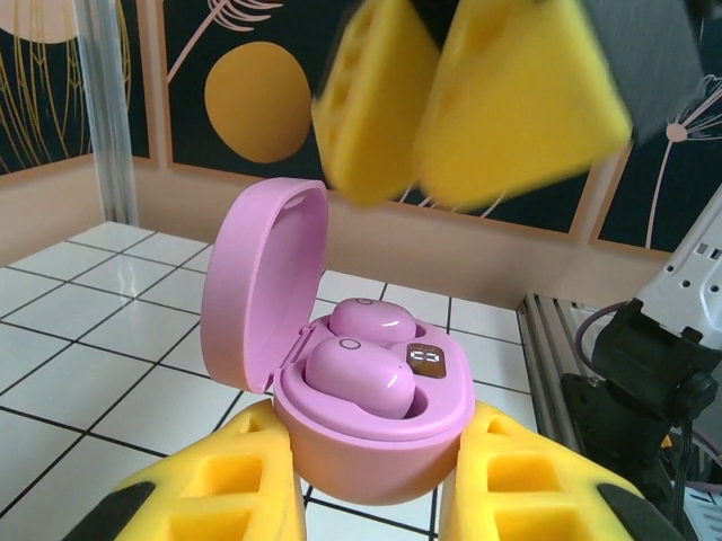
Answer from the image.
From where the picture was taken, the lilac charging case at (x=372, y=452) is about 71 millimeters away.
Of the lit display at (x=428, y=361) and point (x=505, y=233), the one farther from the camera is point (x=505, y=233).
The estimated depth of point (x=654, y=105) from the camera is 85 millimeters.
In the comparison between point (x=335, y=377) and point (x=344, y=78), the closer to the camera is point (x=335, y=377).
Point (x=218, y=165) has a depth from the camera of 748 millimeters.
The depth of point (x=197, y=212) is 791 millimeters.
The distance from the camera to point (x=510, y=283) comes out to 729 millimeters.
